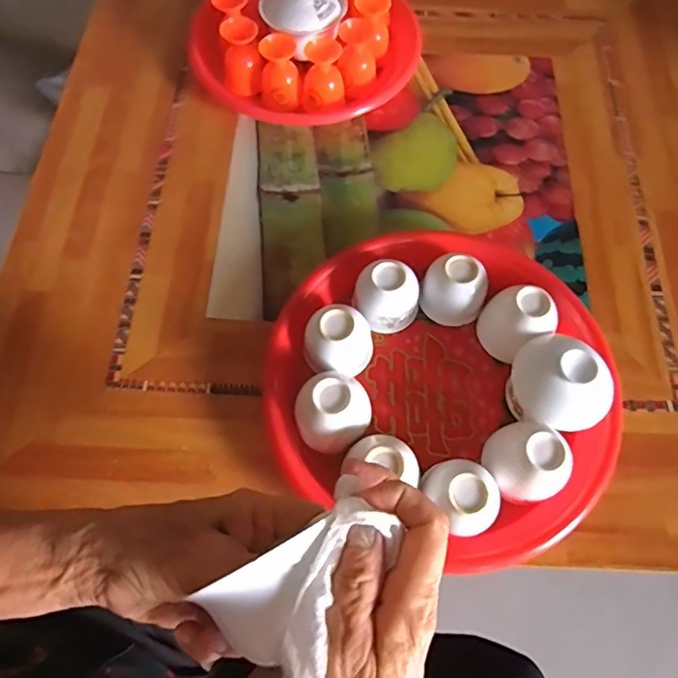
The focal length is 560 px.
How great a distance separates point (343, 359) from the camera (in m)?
0.415

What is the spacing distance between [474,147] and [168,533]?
442 millimetres

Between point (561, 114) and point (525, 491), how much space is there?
0.383m

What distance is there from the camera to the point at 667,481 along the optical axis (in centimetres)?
40.9

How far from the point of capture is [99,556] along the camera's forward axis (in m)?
0.268

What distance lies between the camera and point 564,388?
378 mm

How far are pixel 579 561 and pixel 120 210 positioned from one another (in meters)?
0.467

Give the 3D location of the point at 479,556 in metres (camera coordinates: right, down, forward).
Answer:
(0.092, 0.142, 0.364)

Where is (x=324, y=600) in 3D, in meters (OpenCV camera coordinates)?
(-0.006, 0.106, 0.226)

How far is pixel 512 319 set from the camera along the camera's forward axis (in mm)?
410

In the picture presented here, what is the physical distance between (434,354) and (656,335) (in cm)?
18.3

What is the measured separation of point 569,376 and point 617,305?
0.455 feet

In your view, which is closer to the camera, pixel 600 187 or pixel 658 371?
pixel 658 371

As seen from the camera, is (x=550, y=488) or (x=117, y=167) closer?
(x=550, y=488)

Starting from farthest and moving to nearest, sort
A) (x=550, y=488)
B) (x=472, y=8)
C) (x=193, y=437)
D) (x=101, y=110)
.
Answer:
(x=472, y=8)
(x=101, y=110)
(x=193, y=437)
(x=550, y=488)

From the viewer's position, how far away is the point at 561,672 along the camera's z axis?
84.9 cm

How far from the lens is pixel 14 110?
3.340ft

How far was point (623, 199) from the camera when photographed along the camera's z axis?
509mm

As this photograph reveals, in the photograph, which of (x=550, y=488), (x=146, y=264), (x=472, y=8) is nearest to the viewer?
(x=550, y=488)

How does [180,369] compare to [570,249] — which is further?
[570,249]

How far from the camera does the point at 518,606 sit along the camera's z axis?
34.67 inches

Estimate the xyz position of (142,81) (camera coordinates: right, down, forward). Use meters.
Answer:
(-0.201, -0.263, 0.570)

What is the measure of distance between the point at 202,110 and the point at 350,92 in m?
0.148
